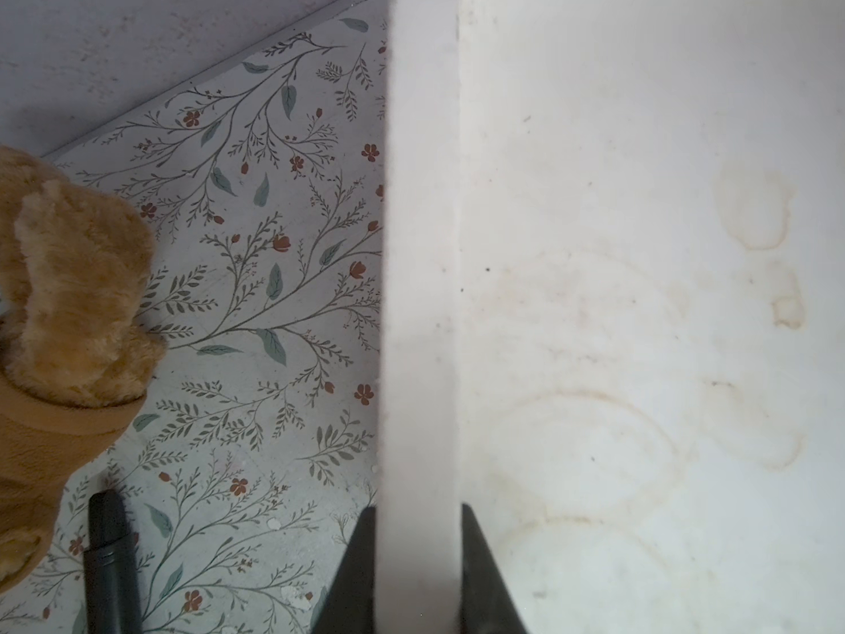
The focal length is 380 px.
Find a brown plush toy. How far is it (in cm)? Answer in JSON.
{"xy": [36, 389], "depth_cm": 24.6}
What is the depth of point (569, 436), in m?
0.104
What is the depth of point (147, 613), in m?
0.309
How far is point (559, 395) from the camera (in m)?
0.105
